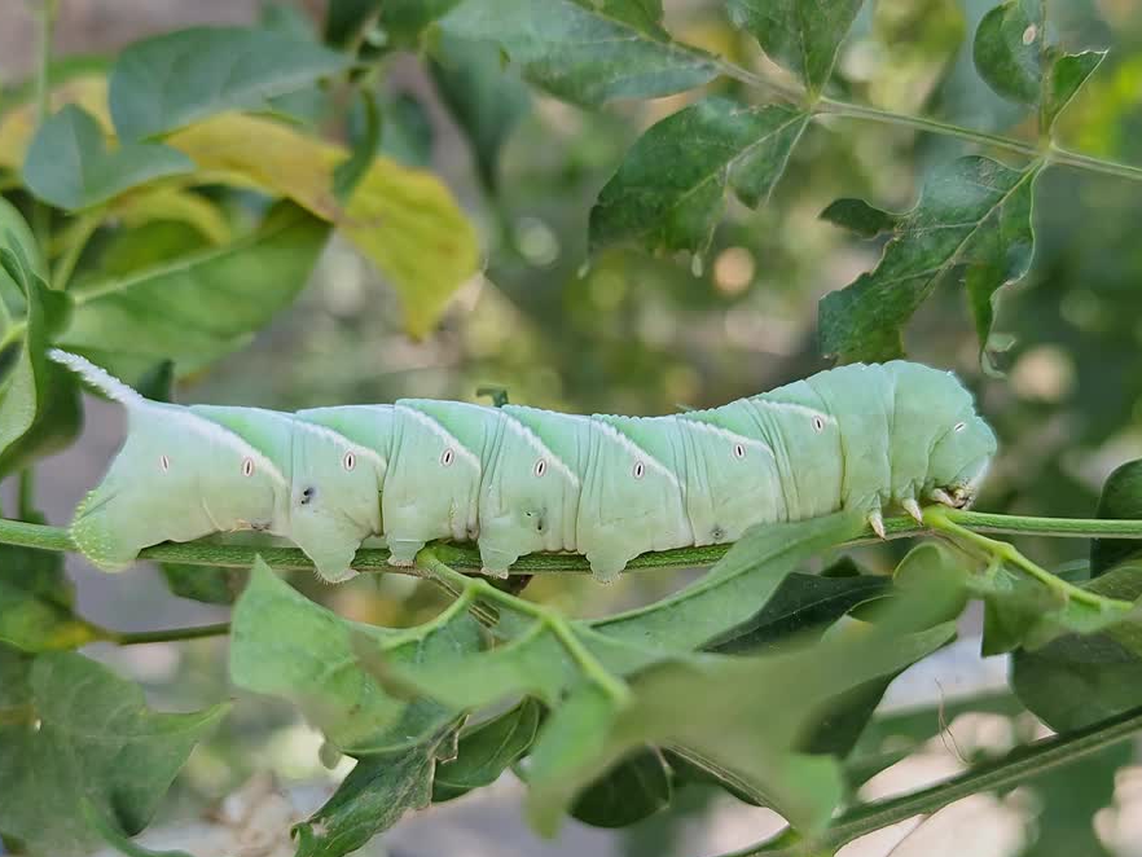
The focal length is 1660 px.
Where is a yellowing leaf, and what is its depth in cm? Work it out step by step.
Pixel: (370, 216)
Edge pixels: (198, 123), (473, 276)
Size in the image = sqrt((473 - 198)^2 + (276 - 123)^2) = 315 px
Real size ≈ 3.6 cm
Depth = focal length * real size / size in the image = 1660 * 3.6 / 315 = 19.0 cm
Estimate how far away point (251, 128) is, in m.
0.177
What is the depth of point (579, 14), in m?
0.158
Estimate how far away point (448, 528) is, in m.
0.154
